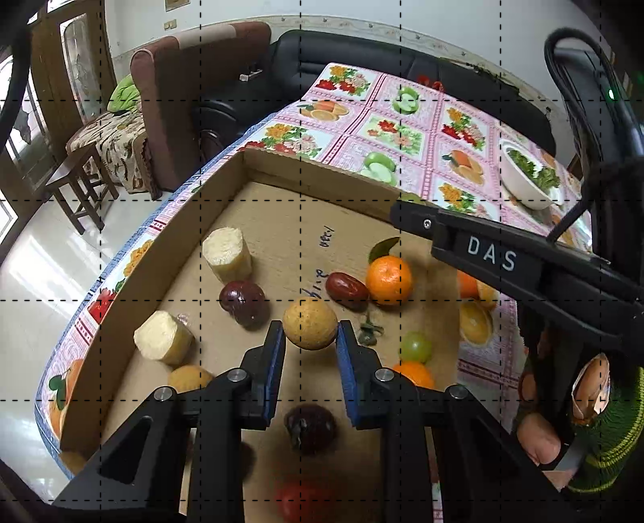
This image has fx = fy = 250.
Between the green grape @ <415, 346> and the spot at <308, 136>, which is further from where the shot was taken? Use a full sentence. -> Depth comparison of the spot at <308, 136> and the green grape @ <415, 346>: the farther is the spot at <308, 136>.
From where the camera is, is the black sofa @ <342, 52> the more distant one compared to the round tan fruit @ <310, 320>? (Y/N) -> Y
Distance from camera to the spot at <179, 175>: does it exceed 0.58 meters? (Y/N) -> Y
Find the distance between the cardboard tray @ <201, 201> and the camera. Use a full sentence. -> The distance between the camera and the cardboard tray @ <201, 201> comes out to 0.186 meters.
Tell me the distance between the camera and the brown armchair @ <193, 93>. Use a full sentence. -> The distance between the camera and the brown armchair @ <193, 93> comes out to 0.933 meters.
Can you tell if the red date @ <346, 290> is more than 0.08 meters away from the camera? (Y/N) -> Y
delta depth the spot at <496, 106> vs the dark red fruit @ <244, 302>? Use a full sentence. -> With the dark red fruit @ <244, 302> set to zero depth, the spot at <496, 106> sits at 0.728 meters.
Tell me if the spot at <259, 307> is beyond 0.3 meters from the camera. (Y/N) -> N
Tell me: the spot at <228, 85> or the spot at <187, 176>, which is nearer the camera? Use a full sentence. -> Comparing how far the spot at <228, 85> and the spot at <187, 176> are from the camera, the nearer is the spot at <228, 85>.
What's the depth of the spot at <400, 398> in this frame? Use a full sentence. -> Along the camera's viewing axis, the spot at <400, 398> is 0.066 meters out.
